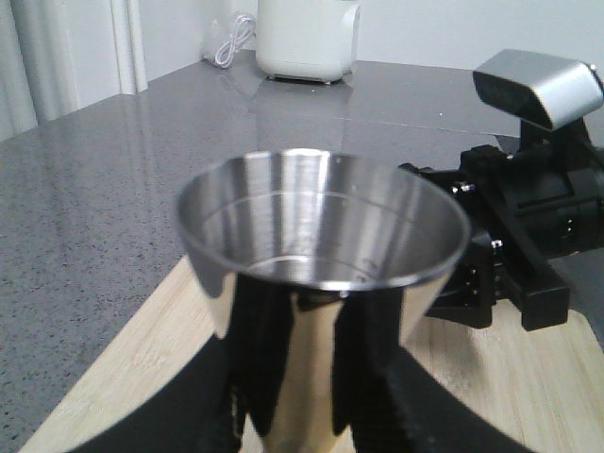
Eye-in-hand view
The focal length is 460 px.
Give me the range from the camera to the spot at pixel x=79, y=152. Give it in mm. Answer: Roughly 557 millimeters.
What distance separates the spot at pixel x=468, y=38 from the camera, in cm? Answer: Somewhere near 120.3 centimeters.
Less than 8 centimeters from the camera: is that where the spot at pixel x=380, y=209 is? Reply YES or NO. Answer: NO
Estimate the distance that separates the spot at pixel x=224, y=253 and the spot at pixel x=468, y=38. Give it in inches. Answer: approx 49.9 inches
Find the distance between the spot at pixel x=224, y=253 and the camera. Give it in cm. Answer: Close to 10.3 centimeters.
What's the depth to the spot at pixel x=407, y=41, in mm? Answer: Depth: 1231 millimeters.
